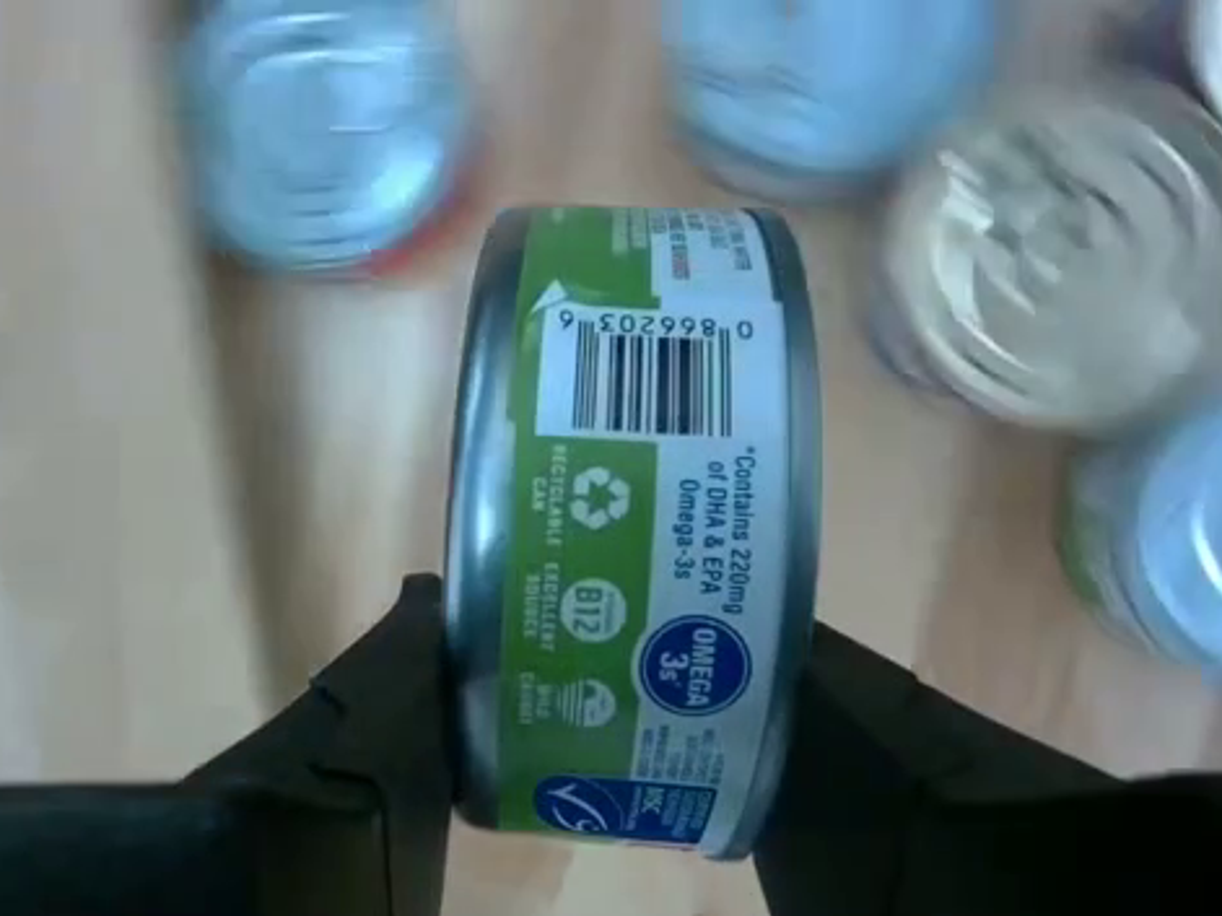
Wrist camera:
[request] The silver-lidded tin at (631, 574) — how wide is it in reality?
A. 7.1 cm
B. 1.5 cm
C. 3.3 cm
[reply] C.
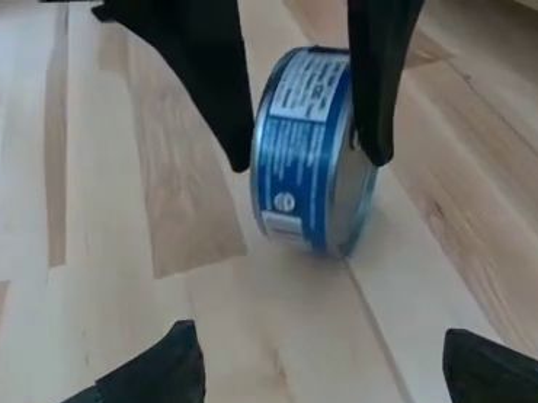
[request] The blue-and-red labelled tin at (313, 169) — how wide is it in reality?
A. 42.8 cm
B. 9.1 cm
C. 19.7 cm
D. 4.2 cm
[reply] D.
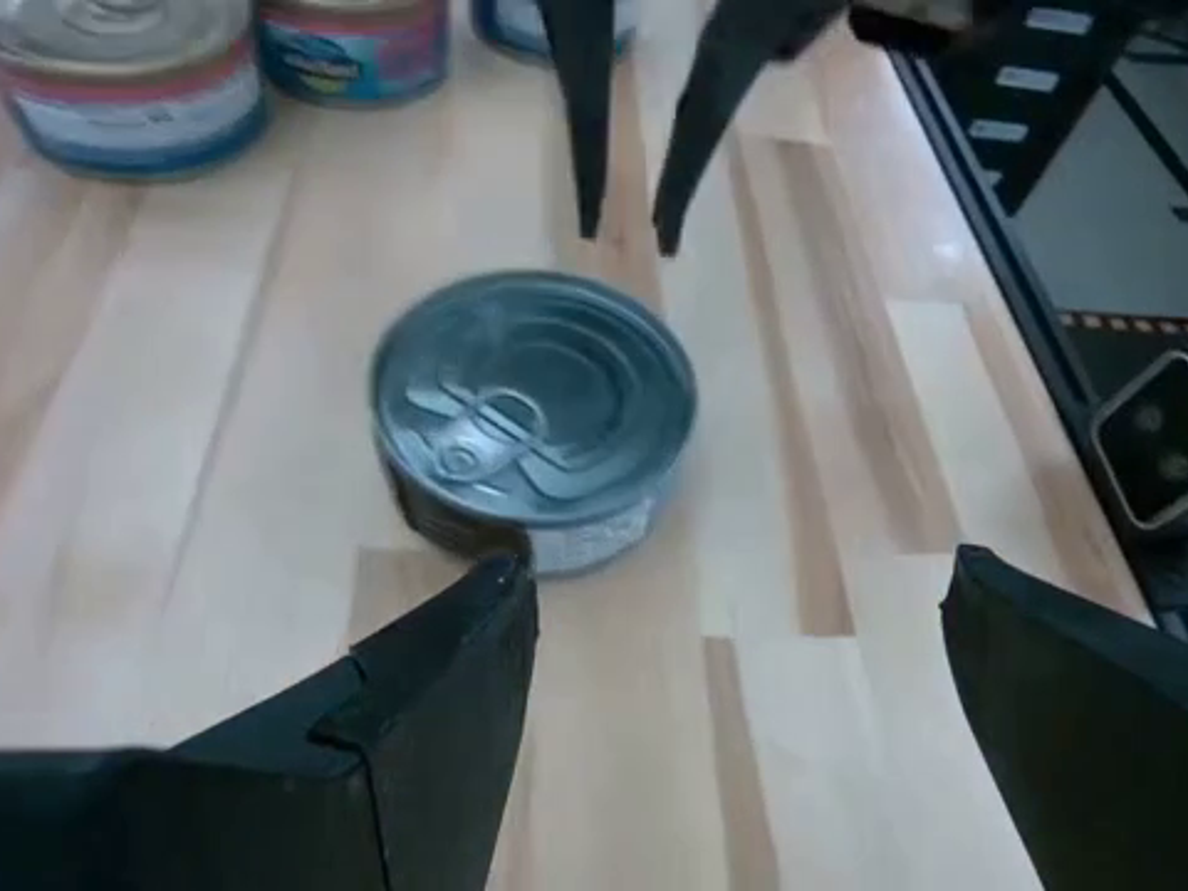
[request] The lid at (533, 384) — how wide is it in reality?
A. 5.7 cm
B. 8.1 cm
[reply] B.
